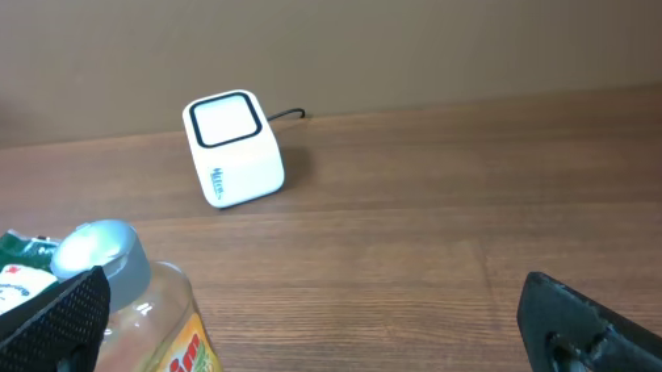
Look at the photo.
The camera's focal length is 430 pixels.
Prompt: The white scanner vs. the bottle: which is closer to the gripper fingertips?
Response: the bottle

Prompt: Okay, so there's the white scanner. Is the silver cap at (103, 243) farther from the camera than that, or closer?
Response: closer

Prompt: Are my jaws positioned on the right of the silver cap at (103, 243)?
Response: yes

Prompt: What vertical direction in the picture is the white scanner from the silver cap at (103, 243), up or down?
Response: up

